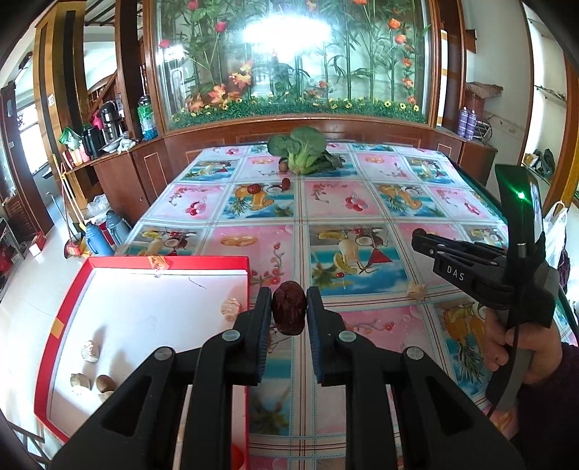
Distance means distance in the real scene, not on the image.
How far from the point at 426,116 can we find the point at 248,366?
5.434ft

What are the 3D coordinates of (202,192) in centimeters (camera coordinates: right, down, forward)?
(-17.6, -9.4, 43.2)

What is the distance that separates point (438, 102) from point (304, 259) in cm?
152.4

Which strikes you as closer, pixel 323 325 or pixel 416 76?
pixel 323 325

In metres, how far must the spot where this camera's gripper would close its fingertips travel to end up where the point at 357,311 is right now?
0.125

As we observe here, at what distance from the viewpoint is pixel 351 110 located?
1.153 meters

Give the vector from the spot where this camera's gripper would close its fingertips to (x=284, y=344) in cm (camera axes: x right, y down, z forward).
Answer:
(-0.2, 6.8, 6.7)

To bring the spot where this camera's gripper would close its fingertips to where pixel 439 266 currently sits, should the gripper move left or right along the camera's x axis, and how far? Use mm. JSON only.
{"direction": "right", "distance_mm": 127}

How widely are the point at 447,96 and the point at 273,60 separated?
4.086 ft

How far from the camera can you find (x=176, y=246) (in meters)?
0.310

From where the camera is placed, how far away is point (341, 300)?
0.233 m

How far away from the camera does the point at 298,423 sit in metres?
0.137

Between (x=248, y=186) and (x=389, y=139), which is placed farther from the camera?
(x=389, y=139)

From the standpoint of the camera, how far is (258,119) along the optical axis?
3.731 ft

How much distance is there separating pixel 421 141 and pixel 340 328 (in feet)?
5.079

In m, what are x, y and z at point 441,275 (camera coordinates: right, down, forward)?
(0.127, 0.031, 0.150)

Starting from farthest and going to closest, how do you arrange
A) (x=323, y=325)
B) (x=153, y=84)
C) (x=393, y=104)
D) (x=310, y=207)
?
(x=393, y=104) > (x=153, y=84) > (x=310, y=207) > (x=323, y=325)

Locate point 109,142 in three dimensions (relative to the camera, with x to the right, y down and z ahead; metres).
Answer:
(-1.276, -0.689, 1.098)

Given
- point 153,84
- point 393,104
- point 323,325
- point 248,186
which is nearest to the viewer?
point 323,325

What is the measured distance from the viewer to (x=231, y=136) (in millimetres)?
1198

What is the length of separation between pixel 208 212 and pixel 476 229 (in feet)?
1.655

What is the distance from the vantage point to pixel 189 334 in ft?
0.650

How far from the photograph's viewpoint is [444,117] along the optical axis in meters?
1.165

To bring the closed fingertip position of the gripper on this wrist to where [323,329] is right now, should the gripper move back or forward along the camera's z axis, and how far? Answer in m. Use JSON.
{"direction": "back", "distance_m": 0.046}

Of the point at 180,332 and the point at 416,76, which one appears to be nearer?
the point at 180,332

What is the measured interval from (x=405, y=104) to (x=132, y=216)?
2.076m

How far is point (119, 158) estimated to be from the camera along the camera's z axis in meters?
1.061
